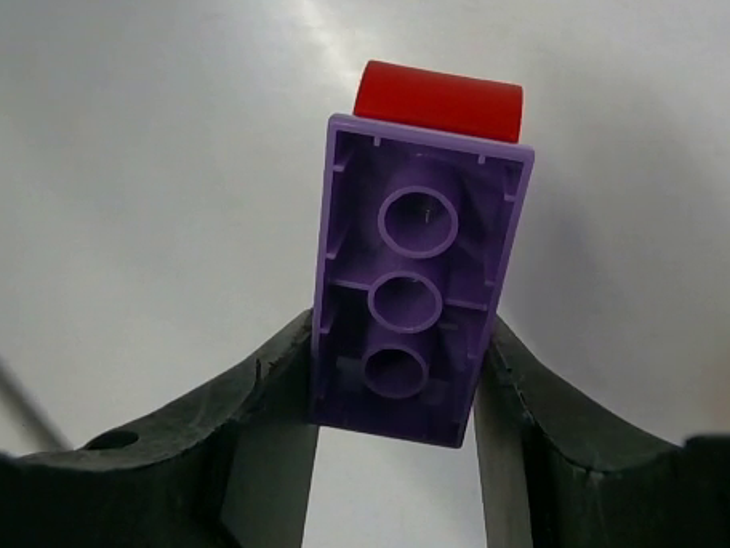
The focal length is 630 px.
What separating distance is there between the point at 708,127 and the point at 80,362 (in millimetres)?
260

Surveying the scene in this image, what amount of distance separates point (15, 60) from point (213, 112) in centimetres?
8.2

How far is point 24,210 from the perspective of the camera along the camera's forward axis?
0.861ft

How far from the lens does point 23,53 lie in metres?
0.24

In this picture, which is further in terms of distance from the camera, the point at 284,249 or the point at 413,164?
the point at 284,249

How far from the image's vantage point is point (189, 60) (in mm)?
218

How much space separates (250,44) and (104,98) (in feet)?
0.20

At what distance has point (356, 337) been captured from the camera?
0.12 m

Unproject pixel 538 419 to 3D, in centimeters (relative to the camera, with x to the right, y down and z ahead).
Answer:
(2.3, 1.9, 8.2)

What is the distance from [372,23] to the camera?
0.639 feet

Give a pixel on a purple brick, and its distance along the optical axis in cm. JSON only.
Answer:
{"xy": [415, 271], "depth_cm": 10.0}

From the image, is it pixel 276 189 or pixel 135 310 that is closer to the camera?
pixel 276 189

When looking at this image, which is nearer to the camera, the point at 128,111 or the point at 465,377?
the point at 465,377

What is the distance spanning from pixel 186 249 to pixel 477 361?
161 millimetres

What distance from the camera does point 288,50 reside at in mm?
206

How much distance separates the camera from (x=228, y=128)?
0.22 meters

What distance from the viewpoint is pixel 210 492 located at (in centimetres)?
7.1

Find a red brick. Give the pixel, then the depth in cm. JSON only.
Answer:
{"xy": [439, 103], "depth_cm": 10.7}

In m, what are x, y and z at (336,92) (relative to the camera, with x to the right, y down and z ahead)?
(-0.009, -0.060, 0.206)
